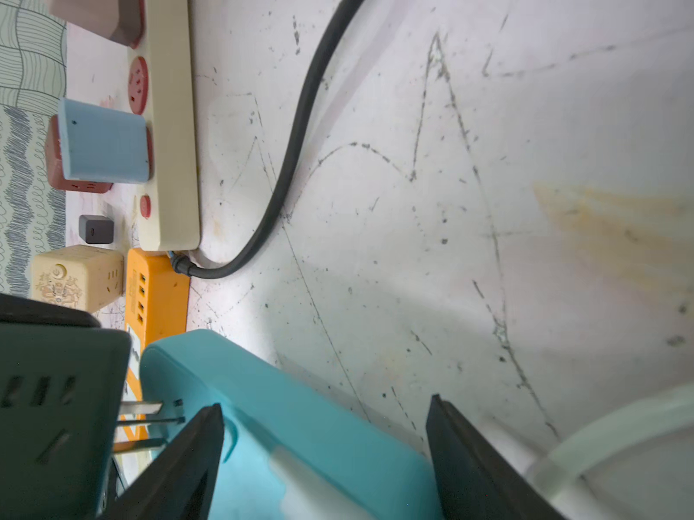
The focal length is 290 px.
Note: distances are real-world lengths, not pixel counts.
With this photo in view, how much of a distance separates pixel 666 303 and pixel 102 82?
0.521 meters

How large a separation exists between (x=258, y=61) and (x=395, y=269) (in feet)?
0.465

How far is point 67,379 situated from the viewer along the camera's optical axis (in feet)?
0.276

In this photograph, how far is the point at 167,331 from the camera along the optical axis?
0.221m

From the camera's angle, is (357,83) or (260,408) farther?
(357,83)

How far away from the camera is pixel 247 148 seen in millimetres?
177

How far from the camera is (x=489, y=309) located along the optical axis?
0.344 feet

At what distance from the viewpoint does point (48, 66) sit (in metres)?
0.465

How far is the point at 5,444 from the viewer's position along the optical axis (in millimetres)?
71

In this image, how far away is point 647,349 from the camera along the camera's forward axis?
3.32 inches

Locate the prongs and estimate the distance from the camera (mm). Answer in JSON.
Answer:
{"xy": [143, 421], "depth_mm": 113}

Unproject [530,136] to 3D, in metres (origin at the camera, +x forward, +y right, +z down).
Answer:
(0.096, 0.057, -0.036)

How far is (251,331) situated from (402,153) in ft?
0.441

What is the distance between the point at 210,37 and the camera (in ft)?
0.641

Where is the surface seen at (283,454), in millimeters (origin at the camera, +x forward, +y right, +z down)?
(89, -20, 56)

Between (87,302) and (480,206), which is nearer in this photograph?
(480,206)

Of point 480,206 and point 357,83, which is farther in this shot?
point 357,83

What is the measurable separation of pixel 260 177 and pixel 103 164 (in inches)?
3.83
